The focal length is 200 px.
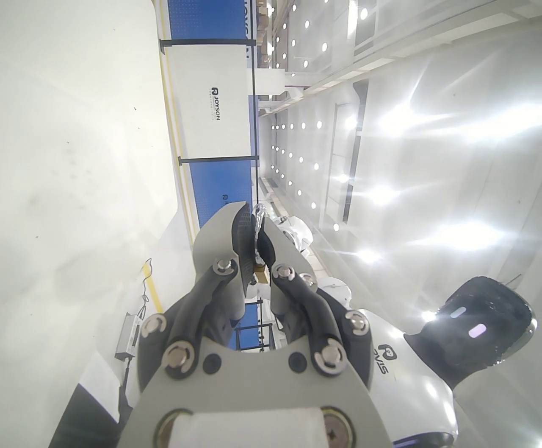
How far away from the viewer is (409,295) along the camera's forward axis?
14.307 feet

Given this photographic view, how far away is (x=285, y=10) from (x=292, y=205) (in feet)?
24.463

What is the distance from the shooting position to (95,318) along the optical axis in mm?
273

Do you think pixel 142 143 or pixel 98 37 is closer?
pixel 98 37

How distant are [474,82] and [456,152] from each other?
3.884 ft

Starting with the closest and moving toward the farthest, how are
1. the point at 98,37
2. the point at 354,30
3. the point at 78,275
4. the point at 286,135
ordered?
the point at 78,275
the point at 98,37
the point at 354,30
the point at 286,135

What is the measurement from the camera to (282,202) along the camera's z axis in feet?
30.166

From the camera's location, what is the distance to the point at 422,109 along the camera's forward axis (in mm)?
3915

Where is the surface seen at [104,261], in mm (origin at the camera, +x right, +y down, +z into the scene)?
(-241, 57, 297)

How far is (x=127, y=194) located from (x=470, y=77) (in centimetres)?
534.3

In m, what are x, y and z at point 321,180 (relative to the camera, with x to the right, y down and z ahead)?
(2.087, -1.551, 7.195)

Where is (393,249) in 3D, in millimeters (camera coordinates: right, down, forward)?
(3105, 607, 4747)

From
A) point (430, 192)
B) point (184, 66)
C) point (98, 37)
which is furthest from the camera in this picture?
point (430, 192)

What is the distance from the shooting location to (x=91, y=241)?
270mm

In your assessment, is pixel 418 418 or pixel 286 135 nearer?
pixel 418 418

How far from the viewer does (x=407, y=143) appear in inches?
167.97

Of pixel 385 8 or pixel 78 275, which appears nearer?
pixel 78 275

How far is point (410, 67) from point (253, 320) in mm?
6786

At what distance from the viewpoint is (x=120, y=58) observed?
34.7 centimetres

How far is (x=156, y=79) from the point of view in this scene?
543mm

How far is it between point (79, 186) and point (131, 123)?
0.710 feet

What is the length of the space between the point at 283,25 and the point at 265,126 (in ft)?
12.425

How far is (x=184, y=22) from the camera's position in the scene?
7.668 feet
